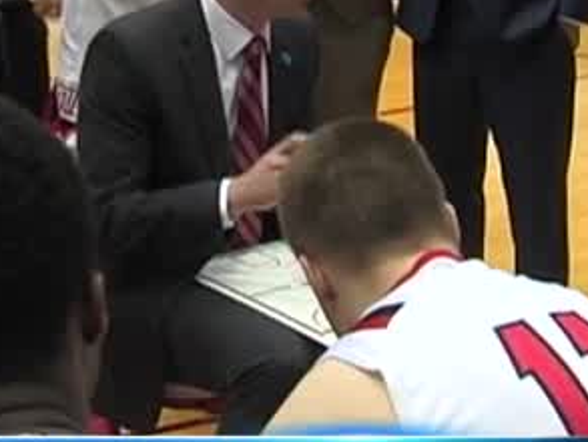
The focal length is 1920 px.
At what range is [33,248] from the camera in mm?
1148

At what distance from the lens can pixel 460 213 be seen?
3.26 m

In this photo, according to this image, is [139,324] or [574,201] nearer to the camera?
[139,324]

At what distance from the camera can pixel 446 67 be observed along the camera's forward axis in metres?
3.40

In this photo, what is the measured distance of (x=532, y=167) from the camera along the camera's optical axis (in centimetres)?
330

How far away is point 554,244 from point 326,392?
76.3 inches

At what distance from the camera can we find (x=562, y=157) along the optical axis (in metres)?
3.34

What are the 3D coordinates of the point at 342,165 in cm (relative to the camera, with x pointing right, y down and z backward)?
(4, -5, -176)

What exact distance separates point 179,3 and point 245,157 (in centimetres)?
23

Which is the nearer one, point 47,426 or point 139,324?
point 47,426

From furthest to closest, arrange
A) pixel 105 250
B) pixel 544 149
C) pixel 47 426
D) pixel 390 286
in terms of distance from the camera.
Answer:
pixel 544 149
pixel 105 250
pixel 390 286
pixel 47 426

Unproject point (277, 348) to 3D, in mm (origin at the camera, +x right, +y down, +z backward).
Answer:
(-20, 160, -2427)

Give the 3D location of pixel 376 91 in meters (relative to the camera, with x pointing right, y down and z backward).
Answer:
(0.15, -0.24, -3.61)

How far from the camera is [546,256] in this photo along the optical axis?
3.25 meters

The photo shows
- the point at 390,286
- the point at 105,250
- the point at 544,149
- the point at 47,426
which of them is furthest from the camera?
the point at 544,149

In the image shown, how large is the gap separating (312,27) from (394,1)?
0.85 meters

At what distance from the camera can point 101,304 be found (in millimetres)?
1211

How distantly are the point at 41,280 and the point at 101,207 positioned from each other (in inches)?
53.6

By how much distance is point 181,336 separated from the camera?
8.28ft

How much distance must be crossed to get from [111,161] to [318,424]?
1243mm

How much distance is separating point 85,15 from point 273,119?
87 centimetres

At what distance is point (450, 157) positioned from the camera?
334 centimetres
